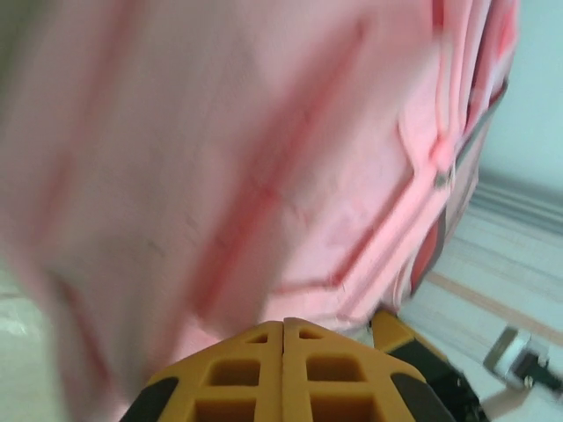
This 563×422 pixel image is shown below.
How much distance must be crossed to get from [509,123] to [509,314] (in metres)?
0.40

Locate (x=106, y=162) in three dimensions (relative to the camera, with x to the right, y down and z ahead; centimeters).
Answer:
(-3.7, -1.0, 7.4)

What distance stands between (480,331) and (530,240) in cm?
23.7

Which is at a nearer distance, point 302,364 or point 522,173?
point 302,364

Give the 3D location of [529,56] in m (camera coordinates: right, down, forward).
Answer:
(0.419, -0.254, 0.565)

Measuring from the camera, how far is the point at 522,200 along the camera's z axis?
2.638ft

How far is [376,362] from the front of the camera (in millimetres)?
67

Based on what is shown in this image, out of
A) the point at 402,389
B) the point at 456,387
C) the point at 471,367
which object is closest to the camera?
the point at 402,389

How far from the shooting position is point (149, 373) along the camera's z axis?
0.291ft

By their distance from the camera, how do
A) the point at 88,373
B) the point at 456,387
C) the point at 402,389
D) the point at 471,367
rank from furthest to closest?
the point at 471,367, the point at 456,387, the point at 88,373, the point at 402,389

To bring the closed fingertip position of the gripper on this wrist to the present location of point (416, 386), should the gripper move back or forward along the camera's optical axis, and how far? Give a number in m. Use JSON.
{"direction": "back", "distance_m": 0.034}

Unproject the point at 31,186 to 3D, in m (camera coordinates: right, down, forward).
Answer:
(-0.051, -0.005, 0.070)

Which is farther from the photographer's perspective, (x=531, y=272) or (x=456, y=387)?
(x=531, y=272)

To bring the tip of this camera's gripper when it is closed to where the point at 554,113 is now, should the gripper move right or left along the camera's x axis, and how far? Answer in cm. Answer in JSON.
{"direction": "right", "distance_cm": 50.1}

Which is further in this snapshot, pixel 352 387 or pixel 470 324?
pixel 470 324

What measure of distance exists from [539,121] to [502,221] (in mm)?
250

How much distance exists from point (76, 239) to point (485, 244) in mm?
888

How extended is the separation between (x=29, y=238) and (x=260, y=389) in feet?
0.19

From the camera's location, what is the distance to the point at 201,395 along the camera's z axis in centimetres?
5.9

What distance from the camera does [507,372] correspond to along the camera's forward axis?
0.839 ft

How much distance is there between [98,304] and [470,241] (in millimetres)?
878

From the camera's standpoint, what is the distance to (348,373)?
0.07 metres

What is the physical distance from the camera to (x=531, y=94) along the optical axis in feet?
2.01

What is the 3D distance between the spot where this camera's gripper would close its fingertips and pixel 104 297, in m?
0.05

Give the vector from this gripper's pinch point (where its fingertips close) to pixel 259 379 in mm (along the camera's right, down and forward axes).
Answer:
(-5, 0, -26)

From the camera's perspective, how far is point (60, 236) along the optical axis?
0.07m

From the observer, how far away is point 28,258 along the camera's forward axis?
7.4 centimetres
